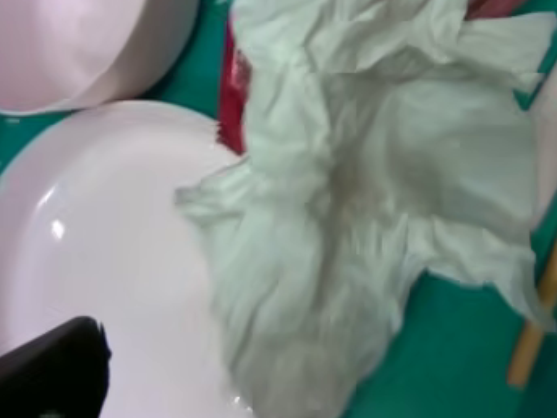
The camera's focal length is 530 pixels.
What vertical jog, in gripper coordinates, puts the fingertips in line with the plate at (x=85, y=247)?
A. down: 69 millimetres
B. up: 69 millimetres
A. down: 69 millimetres
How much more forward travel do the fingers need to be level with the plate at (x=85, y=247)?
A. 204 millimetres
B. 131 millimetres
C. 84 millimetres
B. 131 millimetres
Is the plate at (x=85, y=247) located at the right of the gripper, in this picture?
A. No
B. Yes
A. No
